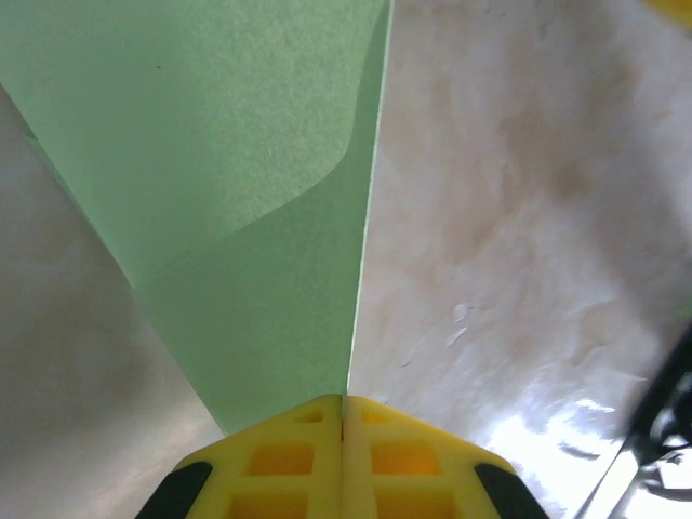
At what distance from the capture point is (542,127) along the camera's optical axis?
7.13 inches

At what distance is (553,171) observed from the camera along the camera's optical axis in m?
0.188

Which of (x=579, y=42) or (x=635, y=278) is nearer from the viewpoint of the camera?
(x=579, y=42)

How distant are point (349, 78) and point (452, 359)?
109 mm

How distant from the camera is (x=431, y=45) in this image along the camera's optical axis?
14.6cm

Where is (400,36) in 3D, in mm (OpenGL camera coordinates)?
(20, 75, -139)

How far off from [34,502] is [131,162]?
83mm

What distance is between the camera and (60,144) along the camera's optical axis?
94 mm

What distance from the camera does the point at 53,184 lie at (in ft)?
0.310

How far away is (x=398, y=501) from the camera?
59mm

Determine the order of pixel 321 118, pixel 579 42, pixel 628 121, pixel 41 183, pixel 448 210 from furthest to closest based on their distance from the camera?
pixel 628 121, pixel 579 42, pixel 448 210, pixel 321 118, pixel 41 183

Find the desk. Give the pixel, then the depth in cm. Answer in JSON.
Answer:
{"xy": [520, 216], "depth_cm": 18.0}

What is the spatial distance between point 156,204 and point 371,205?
66 millimetres

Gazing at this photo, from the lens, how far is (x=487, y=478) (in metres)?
0.060

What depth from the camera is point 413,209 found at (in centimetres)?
14.9

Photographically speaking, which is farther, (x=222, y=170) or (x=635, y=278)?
(x=635, y=278)

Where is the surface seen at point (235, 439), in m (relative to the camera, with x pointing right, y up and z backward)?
(-0.017, -0.030, -0.071)

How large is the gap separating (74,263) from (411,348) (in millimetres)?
109
